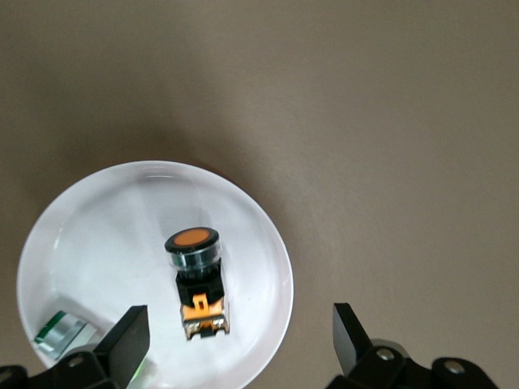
### The white plate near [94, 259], relative to the gripper: left side or right side?
[a] left
[b] right
a

### Project the fingertip-to-white plate vector onto the approach axis: how long is it?
[a] 10.9 centimetres
[b] 6.2 centimetres
b

